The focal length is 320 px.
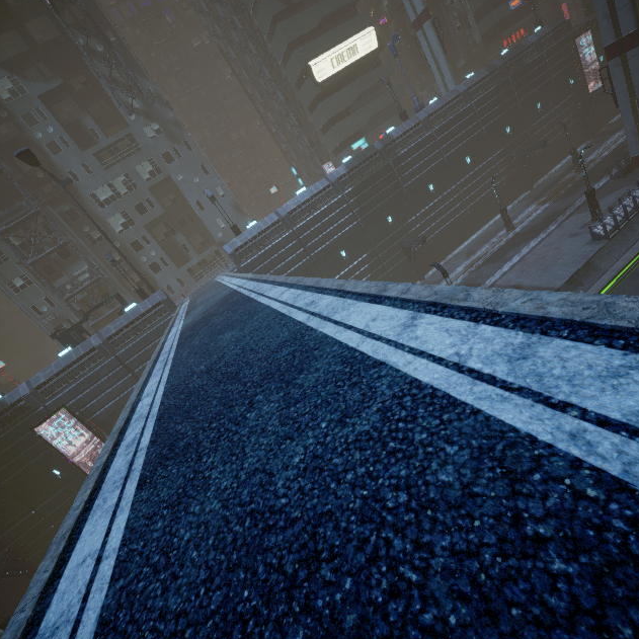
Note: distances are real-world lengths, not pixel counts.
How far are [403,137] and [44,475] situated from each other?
1697 inches

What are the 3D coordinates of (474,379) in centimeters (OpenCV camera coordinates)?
(101, 39, 211)

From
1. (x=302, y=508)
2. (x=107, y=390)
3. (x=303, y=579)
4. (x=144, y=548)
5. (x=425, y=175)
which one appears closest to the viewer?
(x=303, y=579)

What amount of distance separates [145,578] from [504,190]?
45.1 metres

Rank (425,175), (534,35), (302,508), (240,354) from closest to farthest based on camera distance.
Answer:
(302,508), (240,354), (425,175), (534,35)

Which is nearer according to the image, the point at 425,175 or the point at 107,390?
the point at 107,390

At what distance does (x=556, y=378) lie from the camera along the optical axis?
5.82ft

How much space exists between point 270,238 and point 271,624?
96.4ft

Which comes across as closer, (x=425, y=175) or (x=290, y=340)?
(x=290, y=340)

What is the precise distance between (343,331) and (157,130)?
4357 centimetres

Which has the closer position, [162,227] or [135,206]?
[135,206]

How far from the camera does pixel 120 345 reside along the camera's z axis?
85.7ft

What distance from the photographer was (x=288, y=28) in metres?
37.5

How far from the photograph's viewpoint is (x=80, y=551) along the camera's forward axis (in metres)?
3.20

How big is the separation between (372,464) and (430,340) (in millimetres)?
1187

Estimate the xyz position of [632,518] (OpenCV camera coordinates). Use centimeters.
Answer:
(111, 71, 115)

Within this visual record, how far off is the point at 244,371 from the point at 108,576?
2.59m

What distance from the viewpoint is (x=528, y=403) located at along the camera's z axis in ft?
5.73

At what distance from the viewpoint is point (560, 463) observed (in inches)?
56.0

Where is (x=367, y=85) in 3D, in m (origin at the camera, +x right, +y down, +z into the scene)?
(6.14, -30.14, 41.67)

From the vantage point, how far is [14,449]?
24282 millimetres

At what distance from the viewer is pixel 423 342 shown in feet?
9.07

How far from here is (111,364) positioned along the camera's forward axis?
25.7 meters
